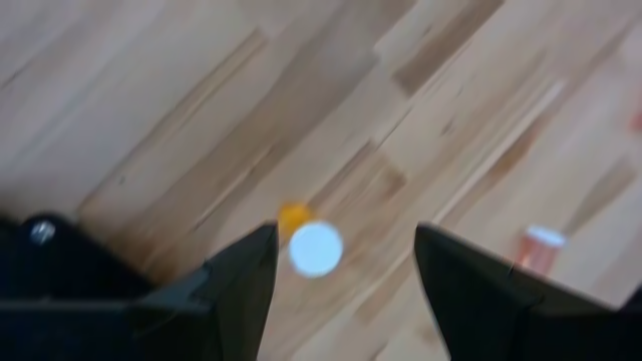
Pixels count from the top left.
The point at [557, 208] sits 0.29 meters from the camera.
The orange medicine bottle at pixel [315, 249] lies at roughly 0.18 meters from the camera.
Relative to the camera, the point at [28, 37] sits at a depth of 0.17 meters.
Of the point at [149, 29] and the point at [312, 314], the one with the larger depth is the point at [312, 314].
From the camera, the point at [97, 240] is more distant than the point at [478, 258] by 0.12 meters.
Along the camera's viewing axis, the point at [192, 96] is 0.20 meters out.
